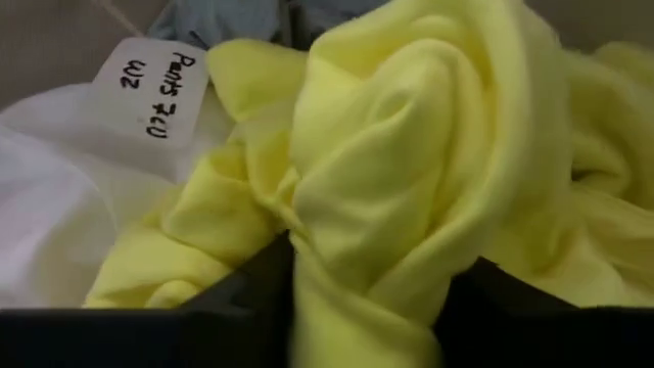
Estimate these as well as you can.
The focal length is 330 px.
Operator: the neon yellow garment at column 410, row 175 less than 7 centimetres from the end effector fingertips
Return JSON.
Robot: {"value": true}
